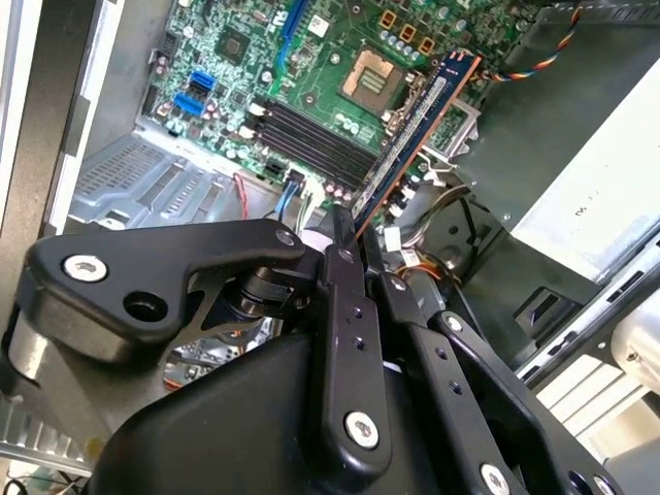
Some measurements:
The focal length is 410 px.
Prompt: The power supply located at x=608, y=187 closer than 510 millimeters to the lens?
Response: Yes.

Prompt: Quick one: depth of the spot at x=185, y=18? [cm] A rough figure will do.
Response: 31 centimeters.

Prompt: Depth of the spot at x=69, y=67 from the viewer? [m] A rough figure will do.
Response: It's roughly 0.18 meters from the lens.

